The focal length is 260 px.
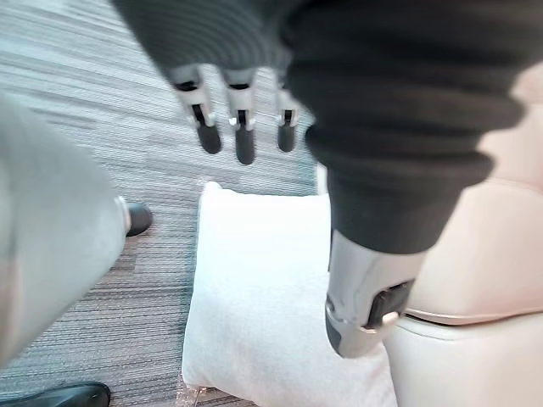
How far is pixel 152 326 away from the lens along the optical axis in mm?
510

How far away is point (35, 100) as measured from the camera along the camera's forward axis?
0.501 metres

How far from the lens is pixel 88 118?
1.751 ft

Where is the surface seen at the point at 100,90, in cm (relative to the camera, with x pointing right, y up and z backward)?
(-38.5, 25.9, -55.5)

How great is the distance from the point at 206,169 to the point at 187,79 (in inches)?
20.44

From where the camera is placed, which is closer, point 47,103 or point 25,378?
point 25,378

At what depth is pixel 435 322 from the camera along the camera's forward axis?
0.340m

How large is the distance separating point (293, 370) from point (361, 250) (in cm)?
34.1

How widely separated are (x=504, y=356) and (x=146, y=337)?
0.594 m

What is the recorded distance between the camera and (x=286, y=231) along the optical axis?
388 mm

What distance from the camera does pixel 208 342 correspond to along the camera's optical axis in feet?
1.325

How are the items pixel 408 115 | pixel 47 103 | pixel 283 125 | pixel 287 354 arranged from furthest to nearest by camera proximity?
pixel 47 103, pixel 287 354, pixel 283 125, pixel 408 115

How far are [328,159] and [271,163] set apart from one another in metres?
0.660

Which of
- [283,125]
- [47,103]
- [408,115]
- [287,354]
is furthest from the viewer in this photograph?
[47,103]

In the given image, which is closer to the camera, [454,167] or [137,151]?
[454,167]

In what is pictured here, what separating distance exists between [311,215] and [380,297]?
0.323 meters

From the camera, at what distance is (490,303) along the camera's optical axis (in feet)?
1.133

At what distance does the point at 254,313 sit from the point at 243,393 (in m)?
0.119

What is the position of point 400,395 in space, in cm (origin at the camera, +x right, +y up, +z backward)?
(17.0, -25.7, -35.3)

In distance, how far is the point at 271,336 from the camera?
1.153 ft

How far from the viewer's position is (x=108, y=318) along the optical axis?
0.479 m

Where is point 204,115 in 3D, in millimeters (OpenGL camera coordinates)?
(-45, 57, -155)

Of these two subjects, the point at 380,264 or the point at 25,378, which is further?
the point at 25,378
